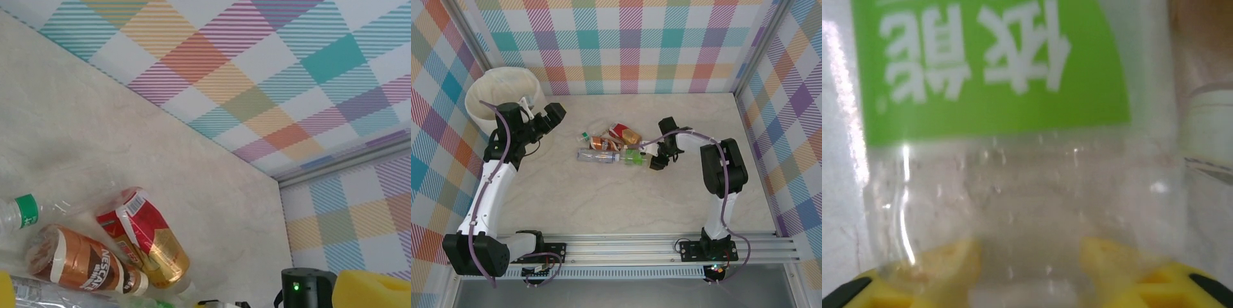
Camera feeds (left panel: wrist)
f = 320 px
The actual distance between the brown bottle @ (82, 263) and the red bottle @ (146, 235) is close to 10.1cm.
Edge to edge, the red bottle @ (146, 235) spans 6.6cm.
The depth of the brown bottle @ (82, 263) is 33.9cm.
